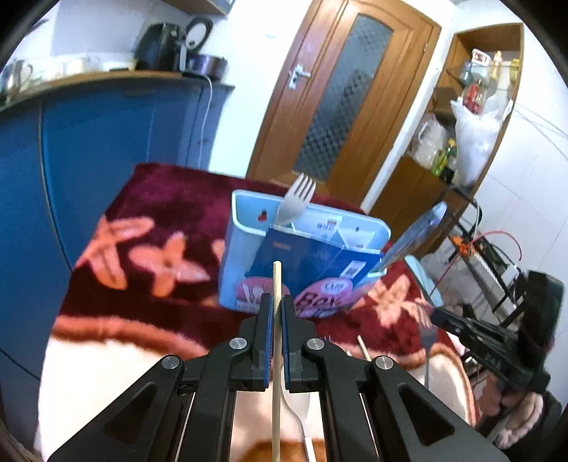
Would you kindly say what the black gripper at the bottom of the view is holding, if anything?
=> It appears to be holding a thin, light-coloured stick upright between its jaws.
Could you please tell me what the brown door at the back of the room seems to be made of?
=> It seems to be made of wood, with a textured glass panel set into it.
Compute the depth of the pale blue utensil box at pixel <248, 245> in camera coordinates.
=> about 172 mm
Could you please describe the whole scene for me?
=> A table with a dark red and cream patterned cover stands in a kitchen, with a light blue divided box and several utensils on it. Blue cabinets are on the left, a brown door is at the back, and open shelves with bottles and bags are on the right. Black gripper parts reach in from the bottom, and a hand holding a black device is visible at the right edge.
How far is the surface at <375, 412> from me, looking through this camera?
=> about 47 mm
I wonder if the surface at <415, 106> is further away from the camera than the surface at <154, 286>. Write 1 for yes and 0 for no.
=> 1
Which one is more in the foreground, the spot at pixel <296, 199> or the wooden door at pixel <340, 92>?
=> the spot at pixel <296, 199>
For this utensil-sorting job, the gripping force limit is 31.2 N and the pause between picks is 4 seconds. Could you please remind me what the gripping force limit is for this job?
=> The gripping force limit is 31.2 N.
